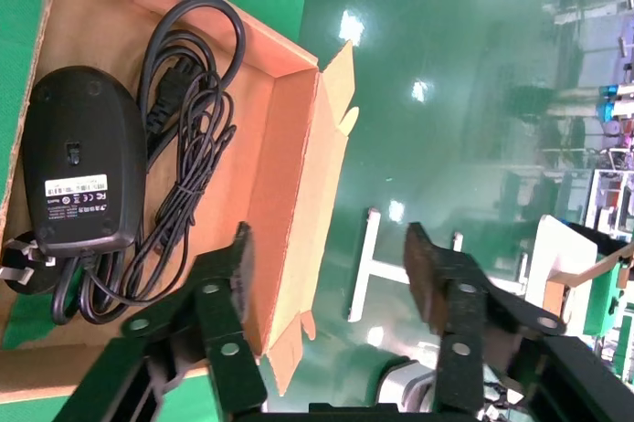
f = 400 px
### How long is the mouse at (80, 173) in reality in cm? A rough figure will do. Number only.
10

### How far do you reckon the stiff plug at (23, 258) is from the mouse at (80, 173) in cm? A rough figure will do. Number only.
6

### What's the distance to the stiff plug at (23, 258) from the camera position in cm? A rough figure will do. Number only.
21

